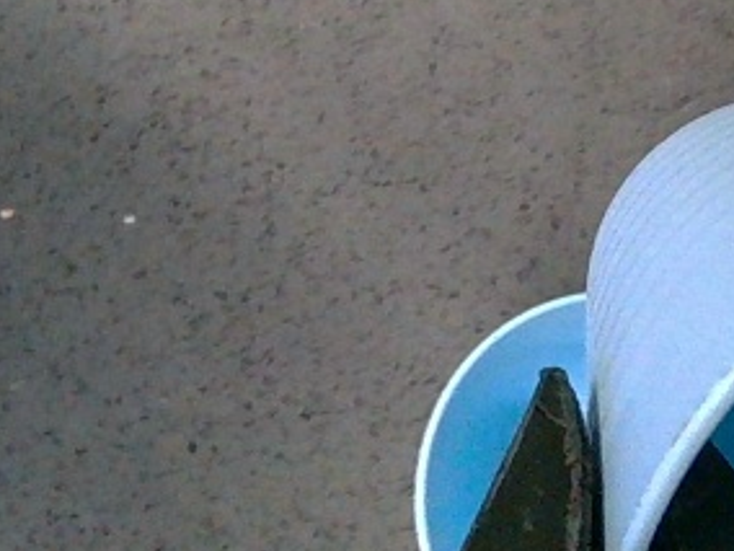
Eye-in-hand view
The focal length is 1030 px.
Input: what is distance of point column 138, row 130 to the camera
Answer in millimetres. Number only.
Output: 309
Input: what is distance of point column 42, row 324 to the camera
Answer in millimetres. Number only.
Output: 296
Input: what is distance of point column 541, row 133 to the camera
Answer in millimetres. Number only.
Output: 298
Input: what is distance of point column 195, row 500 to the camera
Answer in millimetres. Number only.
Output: 281
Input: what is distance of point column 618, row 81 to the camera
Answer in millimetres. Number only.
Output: 300
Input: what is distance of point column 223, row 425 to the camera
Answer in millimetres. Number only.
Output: 285
